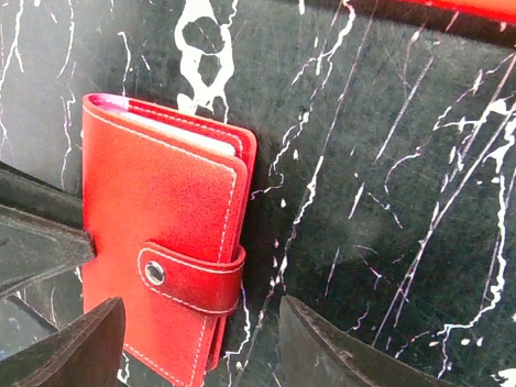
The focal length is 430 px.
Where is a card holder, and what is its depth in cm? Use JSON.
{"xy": [166, 173], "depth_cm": 14.6}
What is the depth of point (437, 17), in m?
0.105
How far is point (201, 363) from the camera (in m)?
0.170
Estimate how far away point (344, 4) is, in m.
0.115
